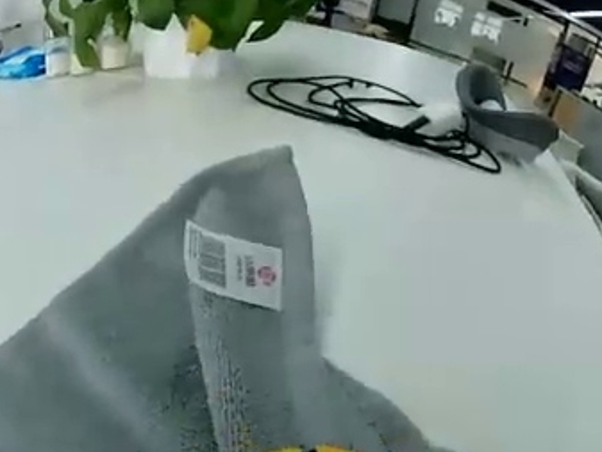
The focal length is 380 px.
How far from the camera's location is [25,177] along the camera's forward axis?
0.826ft

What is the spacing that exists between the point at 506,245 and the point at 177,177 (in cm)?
26.4

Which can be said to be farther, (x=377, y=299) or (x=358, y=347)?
(x=377, y=299)

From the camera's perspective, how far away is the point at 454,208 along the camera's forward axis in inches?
12.09

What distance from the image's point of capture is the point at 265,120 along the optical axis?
0.390 m

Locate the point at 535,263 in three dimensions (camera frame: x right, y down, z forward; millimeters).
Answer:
(191, 25, 265)

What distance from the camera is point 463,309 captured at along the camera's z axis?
0.678 ft

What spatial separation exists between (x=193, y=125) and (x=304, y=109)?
133 mm

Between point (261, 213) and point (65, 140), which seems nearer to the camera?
point (261, 213)

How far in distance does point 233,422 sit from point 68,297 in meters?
0.110

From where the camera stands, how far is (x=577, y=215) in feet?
1.236

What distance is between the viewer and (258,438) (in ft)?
0.392

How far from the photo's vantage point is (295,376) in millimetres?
141

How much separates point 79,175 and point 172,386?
20.6 centimetres

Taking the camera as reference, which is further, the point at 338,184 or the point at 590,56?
the point at 590,56

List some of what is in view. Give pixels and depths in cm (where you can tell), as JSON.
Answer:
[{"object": "coiled cable", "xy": [372, 113]}, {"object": "smooth white table", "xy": [481, 292], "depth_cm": 22.2}, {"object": "towel", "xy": [84, 397], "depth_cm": 12.2}]

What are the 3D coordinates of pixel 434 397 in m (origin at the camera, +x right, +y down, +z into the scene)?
(0.062, 0.079, 0.155)

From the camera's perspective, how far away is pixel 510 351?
184mm
